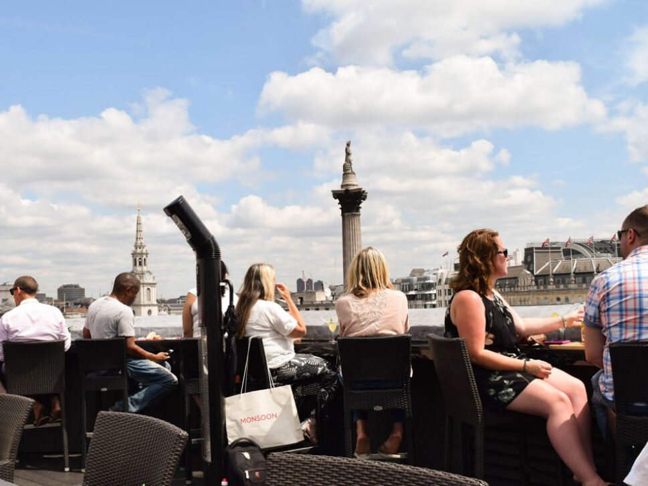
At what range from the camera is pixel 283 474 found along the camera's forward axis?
201 centimetres

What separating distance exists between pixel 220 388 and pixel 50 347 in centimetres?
244

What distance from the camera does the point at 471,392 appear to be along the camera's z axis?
389 centimetres

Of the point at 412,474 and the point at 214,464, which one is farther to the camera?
the point at 214,464

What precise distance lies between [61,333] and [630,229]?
16.0 feet

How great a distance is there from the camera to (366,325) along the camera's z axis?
196 inches

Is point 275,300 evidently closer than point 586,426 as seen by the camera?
No

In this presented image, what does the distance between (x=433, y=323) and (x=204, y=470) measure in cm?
328

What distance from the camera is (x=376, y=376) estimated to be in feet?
15.0

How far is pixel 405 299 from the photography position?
196 inches

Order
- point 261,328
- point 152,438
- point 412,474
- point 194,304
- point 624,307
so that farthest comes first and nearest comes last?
point 194,304 > point 261,328 > point 624,307 > point 152,438 > point 412,474

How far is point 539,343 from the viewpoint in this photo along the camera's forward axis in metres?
4.45

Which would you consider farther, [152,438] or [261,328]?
[261,328]

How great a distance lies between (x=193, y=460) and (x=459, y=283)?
320 centimetres

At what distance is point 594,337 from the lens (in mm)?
3682

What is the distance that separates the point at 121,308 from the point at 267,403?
2230 millimetres

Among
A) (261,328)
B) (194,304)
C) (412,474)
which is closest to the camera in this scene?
(412,474)

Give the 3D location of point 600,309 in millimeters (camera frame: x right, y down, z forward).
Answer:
(1247, 302, 3584)

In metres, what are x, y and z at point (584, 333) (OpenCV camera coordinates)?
(1.23, 0.43, 3.76)

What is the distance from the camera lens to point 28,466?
657 cm

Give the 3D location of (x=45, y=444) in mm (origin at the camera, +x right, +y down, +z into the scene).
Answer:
(-2476, 1793, 7062)

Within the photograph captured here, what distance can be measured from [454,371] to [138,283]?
3320 mm

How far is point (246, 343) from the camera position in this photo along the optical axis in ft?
16.6
